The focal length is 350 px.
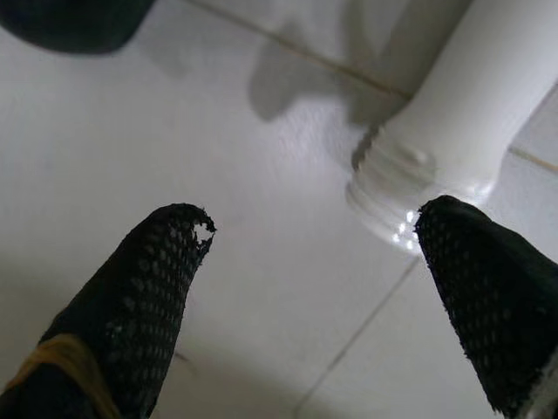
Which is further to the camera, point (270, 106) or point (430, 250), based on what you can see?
point (270, 106)

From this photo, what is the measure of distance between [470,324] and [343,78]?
0.160 m

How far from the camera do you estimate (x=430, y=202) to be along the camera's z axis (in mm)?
97

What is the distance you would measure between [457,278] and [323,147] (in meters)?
0.150

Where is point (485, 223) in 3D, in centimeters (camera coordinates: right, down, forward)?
(4.5, 0.4, 7.9)

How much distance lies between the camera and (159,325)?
0.068 meters

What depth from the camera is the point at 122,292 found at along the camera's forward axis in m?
0.063

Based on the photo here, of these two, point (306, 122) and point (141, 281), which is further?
point (306, 122)

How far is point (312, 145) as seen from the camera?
219mm

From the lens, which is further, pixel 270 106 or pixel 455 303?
pixel 270 106

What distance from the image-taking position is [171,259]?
0.076 m

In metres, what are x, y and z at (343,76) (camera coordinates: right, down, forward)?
(0.035, -0.073, 0.199)

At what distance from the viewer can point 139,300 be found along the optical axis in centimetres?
6.4

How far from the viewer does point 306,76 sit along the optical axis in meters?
0.204

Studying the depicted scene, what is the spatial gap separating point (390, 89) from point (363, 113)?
0.063ft

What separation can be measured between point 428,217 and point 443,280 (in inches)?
0.68

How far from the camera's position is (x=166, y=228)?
0.262 feet

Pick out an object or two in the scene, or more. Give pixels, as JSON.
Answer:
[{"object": "white threaded table leg", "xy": [453, 132]}]
